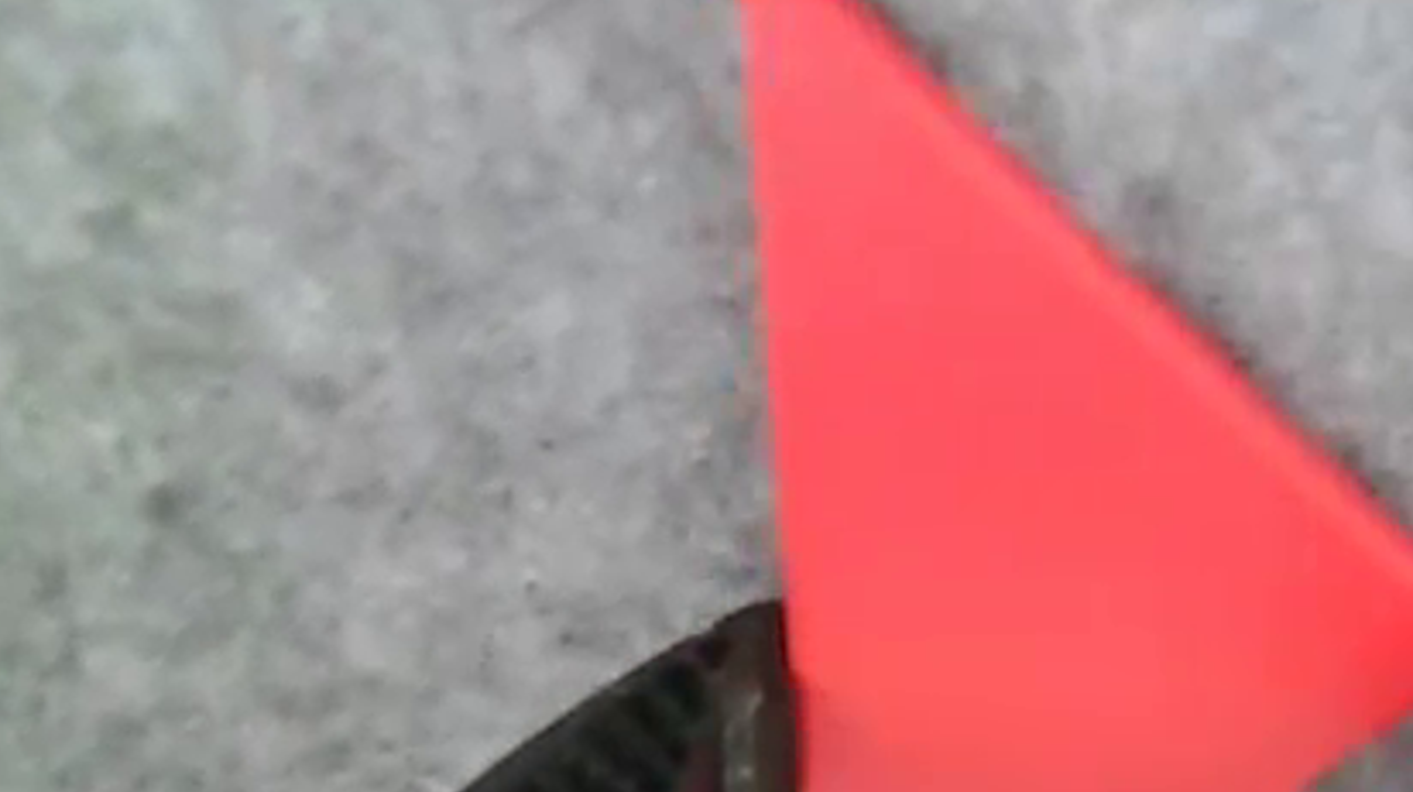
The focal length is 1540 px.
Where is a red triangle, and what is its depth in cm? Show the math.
Location: (1102, 612)
Endpoints: (778, 524), (1353, 482)
Size in the image = √((1353 - 778)² + (524 - 482)²) = 577 px
True size ≈ 3.9 cm
Distance from the camera = focal length · true size / size in the image = 1540 · 3.9 / 577 = 10.4 cm
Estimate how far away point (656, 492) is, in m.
0.114
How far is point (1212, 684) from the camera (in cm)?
10.8
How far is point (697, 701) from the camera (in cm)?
10.8
